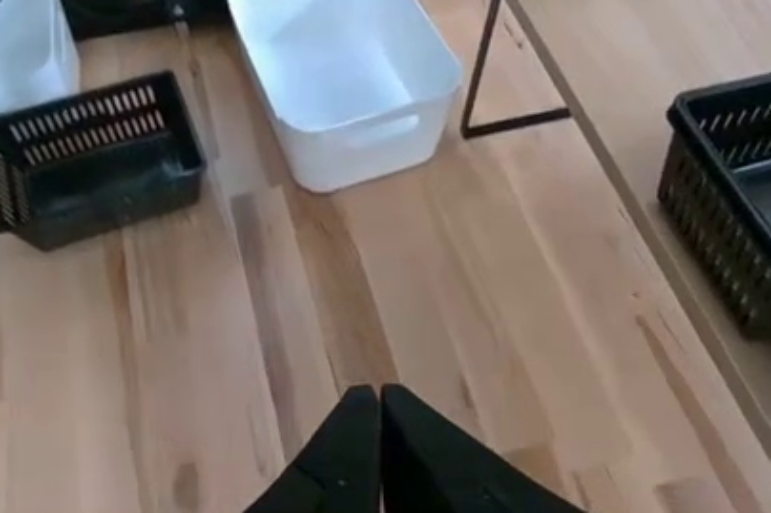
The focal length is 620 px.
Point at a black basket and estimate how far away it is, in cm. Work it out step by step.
Location: (92, 157)
Endpoints: (70, 97), (109, 229)
Size in the image = √((109 − 70)² + (229 − 97)²) = 138 px
True size ≈ 11.4 cm
Distance = focal length × true size ÷ size in the image = 620 × 11.4 ÷ 138 = 51.2 cm
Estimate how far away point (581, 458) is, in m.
0.402
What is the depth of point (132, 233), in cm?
49.0
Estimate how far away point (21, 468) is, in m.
0.406
